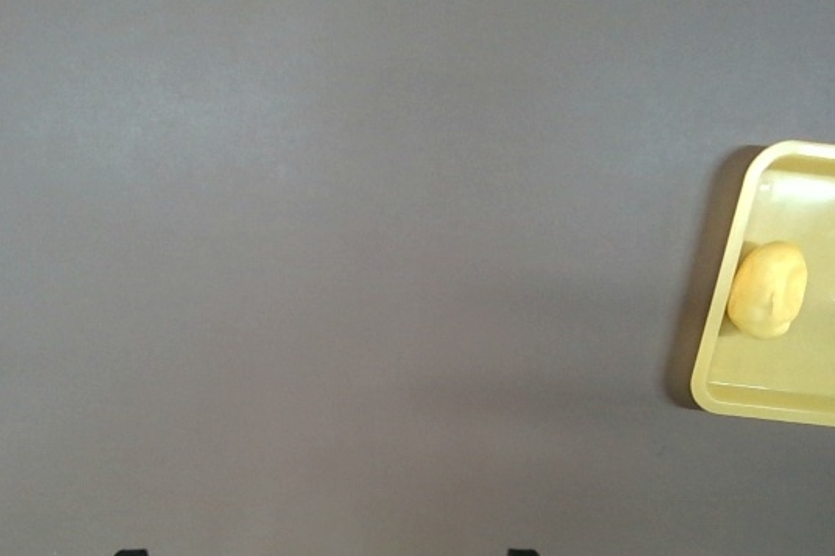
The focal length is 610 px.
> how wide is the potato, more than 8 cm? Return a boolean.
false
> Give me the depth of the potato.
55.7 cm
